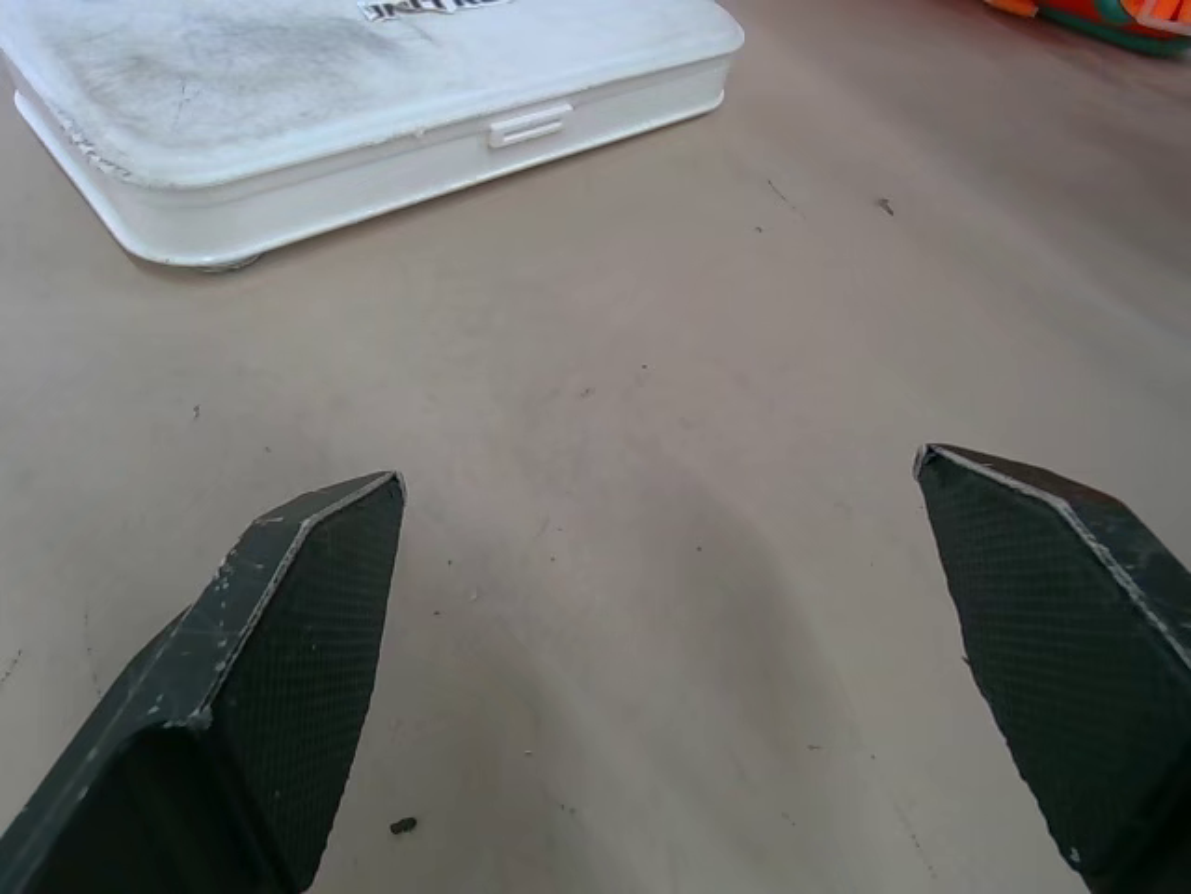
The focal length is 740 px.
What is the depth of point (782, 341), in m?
0.185
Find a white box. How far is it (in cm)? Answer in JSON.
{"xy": [356, 105], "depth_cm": 16.1}
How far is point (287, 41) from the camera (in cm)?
16.8
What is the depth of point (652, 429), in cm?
15.9
